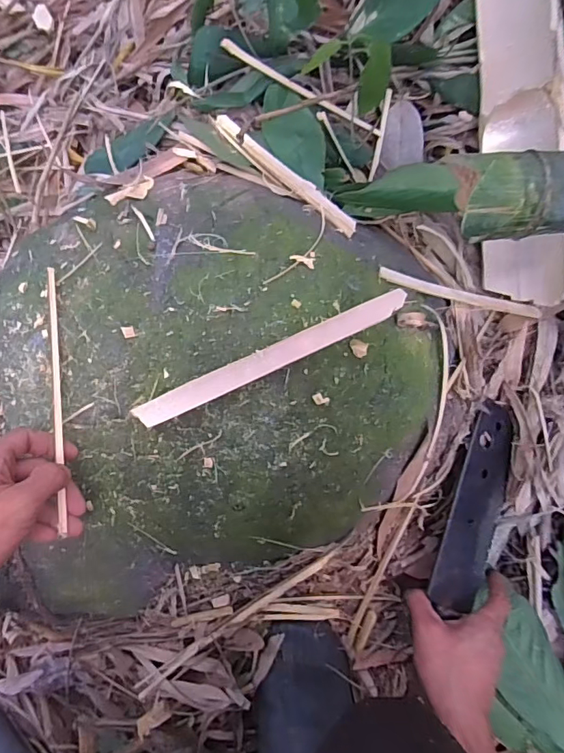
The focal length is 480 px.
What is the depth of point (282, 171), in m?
0.488
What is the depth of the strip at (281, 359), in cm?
38.5
